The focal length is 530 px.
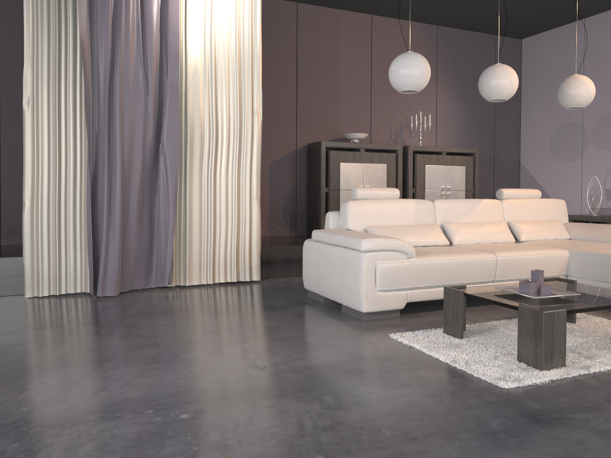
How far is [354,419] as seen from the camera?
1.92 metres

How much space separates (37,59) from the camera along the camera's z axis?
4002 mm

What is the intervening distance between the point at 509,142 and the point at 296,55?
3.40 m

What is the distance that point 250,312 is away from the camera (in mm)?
3573

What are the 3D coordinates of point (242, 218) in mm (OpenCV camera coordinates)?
(-559, 139, 4695)

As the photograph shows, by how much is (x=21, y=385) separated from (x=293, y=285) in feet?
8.62

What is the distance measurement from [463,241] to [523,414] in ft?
7.77

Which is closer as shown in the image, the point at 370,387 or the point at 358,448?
the point at 358,448

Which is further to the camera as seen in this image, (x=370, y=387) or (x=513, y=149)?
(x=513, y=149)

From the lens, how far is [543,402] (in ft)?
6.83

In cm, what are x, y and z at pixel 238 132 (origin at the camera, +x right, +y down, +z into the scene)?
(-58, -62, 464)

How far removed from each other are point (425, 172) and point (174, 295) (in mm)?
3519

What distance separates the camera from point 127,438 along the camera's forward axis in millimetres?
1758

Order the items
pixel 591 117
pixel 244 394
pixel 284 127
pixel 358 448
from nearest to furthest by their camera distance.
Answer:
pixel 358 448 → pixel 244 394 → pixel 284 127 → pixel 591 117

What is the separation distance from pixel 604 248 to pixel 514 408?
7.93 ft

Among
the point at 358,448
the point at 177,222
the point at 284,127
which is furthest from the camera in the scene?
the point at 284,127

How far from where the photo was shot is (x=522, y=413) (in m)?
1.97

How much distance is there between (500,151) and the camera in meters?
7.42

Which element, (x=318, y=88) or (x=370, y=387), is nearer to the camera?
(x=370, y=387)

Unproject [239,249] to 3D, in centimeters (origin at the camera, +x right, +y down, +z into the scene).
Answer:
(-59, 42, 470)

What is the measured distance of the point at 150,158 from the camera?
14.0ft

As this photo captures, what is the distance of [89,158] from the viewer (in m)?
4.03

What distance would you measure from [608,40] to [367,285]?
5047 millimetres
